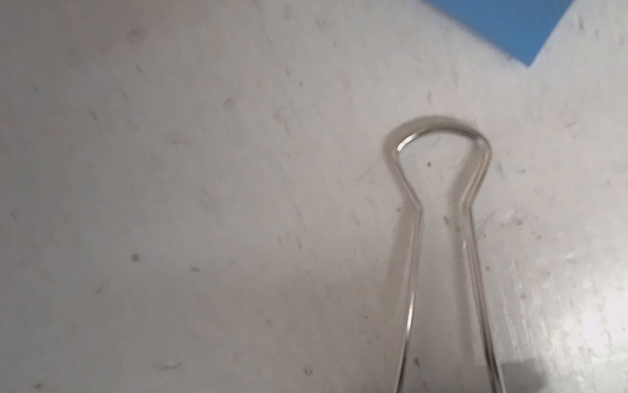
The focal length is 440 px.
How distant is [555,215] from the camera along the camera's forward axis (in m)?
0.081

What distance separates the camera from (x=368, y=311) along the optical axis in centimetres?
9.2

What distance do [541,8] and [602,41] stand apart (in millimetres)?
19

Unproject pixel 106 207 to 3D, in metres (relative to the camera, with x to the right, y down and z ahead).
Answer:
(-0.039, 0.003, 0.103)

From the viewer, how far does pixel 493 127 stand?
82 millimetres

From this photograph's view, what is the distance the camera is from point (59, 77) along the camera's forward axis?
0.102 m

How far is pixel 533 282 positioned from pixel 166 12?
0.087 metres

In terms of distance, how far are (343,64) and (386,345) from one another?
0.179ft

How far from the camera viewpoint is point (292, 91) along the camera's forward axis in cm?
9.1

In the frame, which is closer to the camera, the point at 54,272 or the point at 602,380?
the point at 602,380

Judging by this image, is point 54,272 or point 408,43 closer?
point 408,43

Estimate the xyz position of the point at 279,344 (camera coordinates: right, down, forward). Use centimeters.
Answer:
(-0.6, 3.0, 9.8)

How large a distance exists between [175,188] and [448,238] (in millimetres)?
56

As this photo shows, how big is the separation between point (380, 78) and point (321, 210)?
2.7 centimetres

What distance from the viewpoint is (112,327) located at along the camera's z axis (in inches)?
4.17

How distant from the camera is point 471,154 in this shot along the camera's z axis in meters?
0.084

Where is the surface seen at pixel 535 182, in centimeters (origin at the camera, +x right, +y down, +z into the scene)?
(4.4, -0.3, 8.1)

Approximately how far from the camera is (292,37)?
0.090 metres

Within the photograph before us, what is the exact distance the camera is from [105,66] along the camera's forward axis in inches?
3.92

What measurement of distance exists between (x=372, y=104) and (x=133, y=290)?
62mm
